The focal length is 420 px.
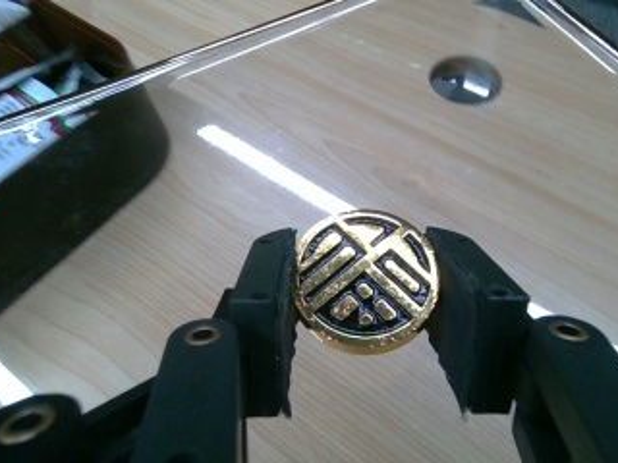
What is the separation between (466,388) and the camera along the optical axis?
73 mm

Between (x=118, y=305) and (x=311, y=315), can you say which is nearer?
(x=311, y=315)

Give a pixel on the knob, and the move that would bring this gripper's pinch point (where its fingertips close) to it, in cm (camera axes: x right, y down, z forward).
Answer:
(464, 80), offset (9.6, -11.3, 17.8)

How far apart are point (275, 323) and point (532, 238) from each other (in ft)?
0.661

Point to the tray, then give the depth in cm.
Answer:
[31,174], 20.2 cm

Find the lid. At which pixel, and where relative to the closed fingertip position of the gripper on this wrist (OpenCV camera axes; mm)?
(205, 203), offset (-75, -23, 143)

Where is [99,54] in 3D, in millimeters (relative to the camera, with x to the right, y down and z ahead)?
(-123, -104, 249)

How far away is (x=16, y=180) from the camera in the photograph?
0.198 meters

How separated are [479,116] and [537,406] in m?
0.245

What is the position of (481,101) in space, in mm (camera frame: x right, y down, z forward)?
(117, -88, 278)

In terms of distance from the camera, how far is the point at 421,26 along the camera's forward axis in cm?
32.3

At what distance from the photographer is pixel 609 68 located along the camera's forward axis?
11.18 inches

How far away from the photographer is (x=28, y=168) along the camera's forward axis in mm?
200

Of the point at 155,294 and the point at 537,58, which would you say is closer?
the point at 155,294

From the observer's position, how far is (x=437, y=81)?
0.291m

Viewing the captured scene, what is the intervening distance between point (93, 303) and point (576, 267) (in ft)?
0.846

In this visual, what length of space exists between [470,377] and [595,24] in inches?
14.01

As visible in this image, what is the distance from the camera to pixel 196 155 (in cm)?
27.4

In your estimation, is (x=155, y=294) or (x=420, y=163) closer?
(x=155, y=294)

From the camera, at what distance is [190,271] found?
0.766 feet
